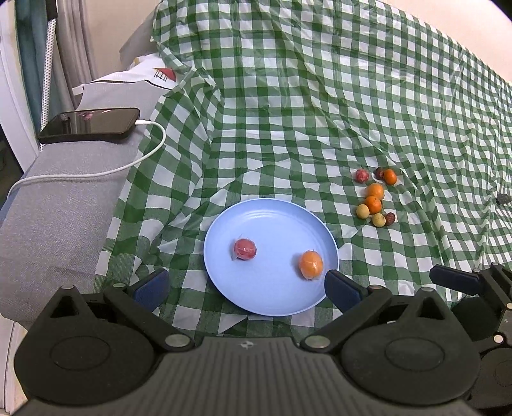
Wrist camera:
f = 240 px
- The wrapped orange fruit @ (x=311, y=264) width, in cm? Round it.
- 4 centimetres
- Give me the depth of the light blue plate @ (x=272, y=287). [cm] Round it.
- 32 centimetres
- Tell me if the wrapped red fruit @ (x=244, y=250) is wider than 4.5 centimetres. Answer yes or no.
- no
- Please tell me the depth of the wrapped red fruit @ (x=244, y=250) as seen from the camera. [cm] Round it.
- 33 centimetres
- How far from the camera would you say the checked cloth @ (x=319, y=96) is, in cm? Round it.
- 56 centimetres
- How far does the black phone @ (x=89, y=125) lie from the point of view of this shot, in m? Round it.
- 0.27 metres
